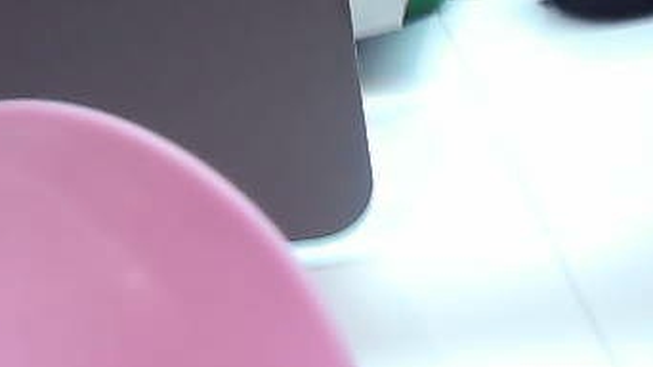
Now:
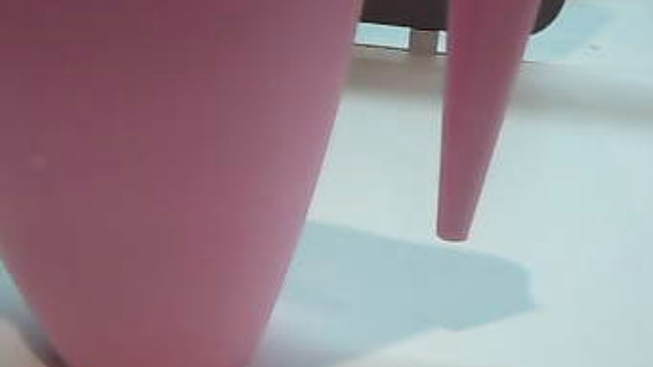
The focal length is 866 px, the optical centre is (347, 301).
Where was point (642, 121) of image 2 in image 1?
[515, 341]
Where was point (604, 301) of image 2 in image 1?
out of view
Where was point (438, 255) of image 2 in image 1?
out of view
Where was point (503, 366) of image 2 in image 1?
out of view
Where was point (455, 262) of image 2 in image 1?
out of view
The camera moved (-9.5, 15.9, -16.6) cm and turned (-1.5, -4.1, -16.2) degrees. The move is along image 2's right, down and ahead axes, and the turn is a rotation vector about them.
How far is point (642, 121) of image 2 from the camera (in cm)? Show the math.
Match in image 1: (515, 341)
Lens distortion: small
Corrected for the turn = (515, 341) rotated by (1.5, 4.1, 16.2) degrees = (564, 374)
Disparity in y = 374 - 121 = 253 px
Pixels from centre = 374 - 301 = 73 px
Depth = (focal length × move down - pixels from centre × move ahead) / disparity = (866 × 15.9 - 73 × (-16.6)) / 253 = (13769.4 - (-1211.8)) / 253 = 14981.2 / 253 = 59.2 cm
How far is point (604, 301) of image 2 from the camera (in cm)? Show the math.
Match in image 1: out of view, so can't triangulate
Depth by eye ≈ 40.8 cm
